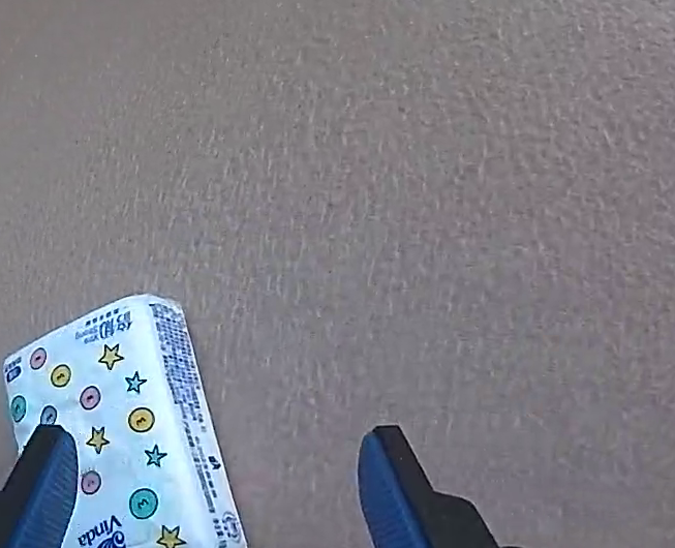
Can you see whether the spot at pixel x=37, y=544 or the spot at pixel x=453, y=111 is farther from the camera?

That would be the spot at pixel x=453, y=111.

Depth comparison between the spot at pixel x=155, y=207 and the spot at pixel x=226, y=541: which is farther?

The spot at pixel x=155, y=207 is more distant.

Depth of the spot at pixel x=331, y=469 from the viewer? A rough figure will do.

It's about 0.16 m away.

What margin of depth does the spot at pixel x=122, y=99 have over the spot at pixel x=285, y=286? A rough figure will do.

by 0.04 m

In the actual world, the spot at pixel x=155, y=207 is how far from the spot at pixel x=453, y=111? A rough figure will do.

About 0.10 m, straight-line.

